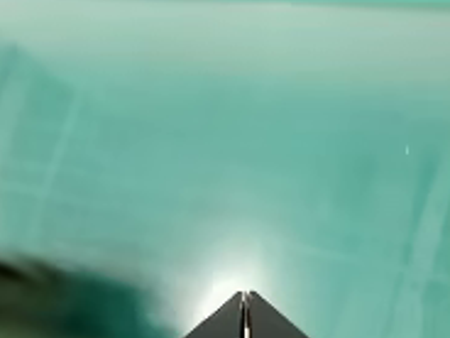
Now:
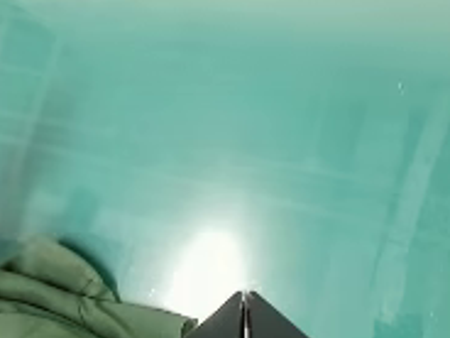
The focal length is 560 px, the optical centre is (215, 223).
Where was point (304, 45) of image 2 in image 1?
[317, 104]
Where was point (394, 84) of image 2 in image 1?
[404, 141]
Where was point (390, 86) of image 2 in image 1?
[399, 143]
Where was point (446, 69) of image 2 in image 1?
out of view
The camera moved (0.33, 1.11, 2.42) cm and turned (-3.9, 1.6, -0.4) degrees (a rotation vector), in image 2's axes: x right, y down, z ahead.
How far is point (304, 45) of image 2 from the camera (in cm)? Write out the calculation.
Match in image 1: (317, 104)
Lens distortion: small
Without the rotation = (317, 104) rotated by (3.9, -1.6, 0.4) degrees = (303, 65)
Parallax in y = 65 - 45 = 20 px
Pixels from centre = 65 - 223 = -158 px
Depth = (focal length * move down - pixels from centre * move ahead) / parallax = (560 * 1.11 - (-158) * 2.42) / 20 = (621.6 - (-382.36)) / 20 = 1003.96 / 20 = 50.2 cm
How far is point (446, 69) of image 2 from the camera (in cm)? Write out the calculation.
Match in image 1: out of view, so can't triangulate
Depth ~ 47.6 cm
